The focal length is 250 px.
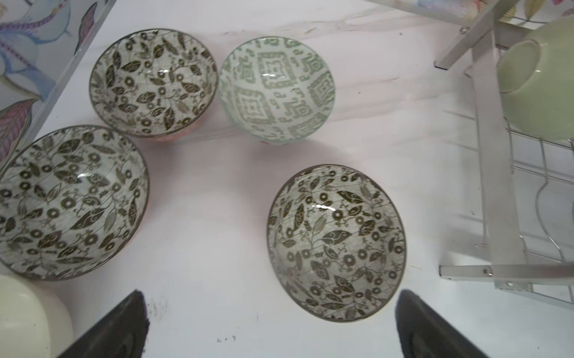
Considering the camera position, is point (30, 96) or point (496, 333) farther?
point (30, 96)

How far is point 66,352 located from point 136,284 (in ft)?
0.630

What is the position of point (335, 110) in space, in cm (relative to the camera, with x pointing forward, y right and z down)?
(31.9, 5.9, -8.1)

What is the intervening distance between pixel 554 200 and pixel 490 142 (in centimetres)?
14.0

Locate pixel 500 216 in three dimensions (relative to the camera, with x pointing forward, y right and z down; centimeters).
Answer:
(24.5, 19.2, 3.0)

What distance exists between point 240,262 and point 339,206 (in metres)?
0.111

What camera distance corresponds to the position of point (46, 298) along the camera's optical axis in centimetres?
17.5

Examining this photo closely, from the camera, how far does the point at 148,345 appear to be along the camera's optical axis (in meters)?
0.224

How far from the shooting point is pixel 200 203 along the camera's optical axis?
0.261 metres

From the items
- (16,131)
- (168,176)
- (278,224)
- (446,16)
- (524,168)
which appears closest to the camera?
(278,224)

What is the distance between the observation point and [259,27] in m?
0.341

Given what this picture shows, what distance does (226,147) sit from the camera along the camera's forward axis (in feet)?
0.924

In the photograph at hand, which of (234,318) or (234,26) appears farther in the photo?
(234,26)

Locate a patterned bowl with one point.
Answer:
(335, 243)

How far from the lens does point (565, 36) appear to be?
233 mm

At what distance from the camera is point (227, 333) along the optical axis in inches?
9.27

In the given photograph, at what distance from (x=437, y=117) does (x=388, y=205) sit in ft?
0.587

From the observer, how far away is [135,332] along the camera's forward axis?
88mm
